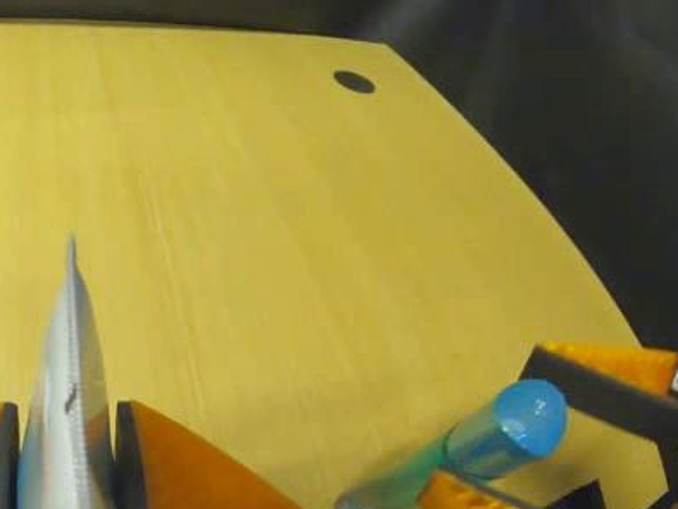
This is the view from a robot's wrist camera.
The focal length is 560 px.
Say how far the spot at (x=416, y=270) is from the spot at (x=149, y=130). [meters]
~0.266 m
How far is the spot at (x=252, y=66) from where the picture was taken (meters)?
~0.601 m
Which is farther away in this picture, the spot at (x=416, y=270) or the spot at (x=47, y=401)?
the spot at (x=416, y=270)
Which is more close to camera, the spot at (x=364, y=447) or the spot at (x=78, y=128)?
the spot at (x=364, y=447)
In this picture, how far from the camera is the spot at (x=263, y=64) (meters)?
~0.612 m
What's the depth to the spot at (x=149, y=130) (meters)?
~0.448 m
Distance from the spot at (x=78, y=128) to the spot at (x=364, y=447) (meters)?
~0.363 m
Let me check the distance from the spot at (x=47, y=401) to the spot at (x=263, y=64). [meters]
~0.589 m
